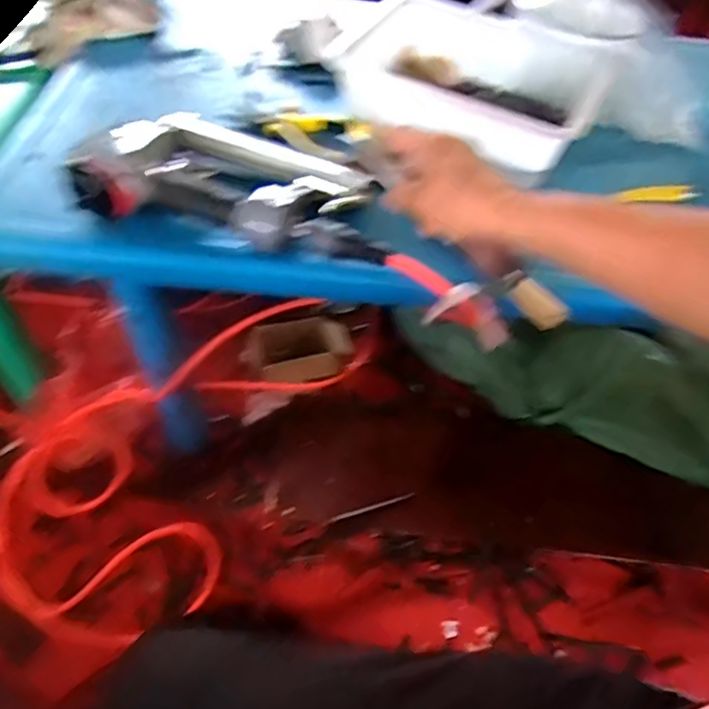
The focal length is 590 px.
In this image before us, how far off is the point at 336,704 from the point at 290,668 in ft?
0.119

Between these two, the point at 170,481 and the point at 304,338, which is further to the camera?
the point at 304,338

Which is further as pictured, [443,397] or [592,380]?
[443,397]

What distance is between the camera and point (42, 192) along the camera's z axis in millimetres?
549

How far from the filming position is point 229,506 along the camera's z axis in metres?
0.879

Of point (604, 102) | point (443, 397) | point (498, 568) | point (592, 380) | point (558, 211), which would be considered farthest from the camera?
point (443, 397)

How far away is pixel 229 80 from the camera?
0.713m

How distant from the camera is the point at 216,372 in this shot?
0.948 metres

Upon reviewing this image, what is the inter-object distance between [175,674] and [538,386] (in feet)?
2.486

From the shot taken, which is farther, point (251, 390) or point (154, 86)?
point (251, 390)

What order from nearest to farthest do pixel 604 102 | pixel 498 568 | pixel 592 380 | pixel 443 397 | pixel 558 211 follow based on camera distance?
pixel 558 211 → pixel 604 102 → pixel 498 568 → pixel 592 380 → pixel 443 397

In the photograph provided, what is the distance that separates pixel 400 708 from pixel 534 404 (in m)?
0.715

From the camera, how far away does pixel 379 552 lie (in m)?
0.850

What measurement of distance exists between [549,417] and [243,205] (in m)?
0.701

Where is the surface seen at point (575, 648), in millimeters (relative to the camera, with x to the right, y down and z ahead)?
(303, 403, 801)

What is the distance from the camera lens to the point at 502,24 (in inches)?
26.91

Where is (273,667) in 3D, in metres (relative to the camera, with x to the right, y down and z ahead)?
(-0.052, 0.200, 0.374)

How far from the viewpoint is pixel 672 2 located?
160.4 centimetres

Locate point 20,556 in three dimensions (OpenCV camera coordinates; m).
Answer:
(-0.456, 0.276, 0.801)

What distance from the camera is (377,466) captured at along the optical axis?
0.904 m

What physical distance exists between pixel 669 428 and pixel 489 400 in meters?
0.282

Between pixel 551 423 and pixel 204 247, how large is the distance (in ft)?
2.314

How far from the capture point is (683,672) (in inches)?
30.93
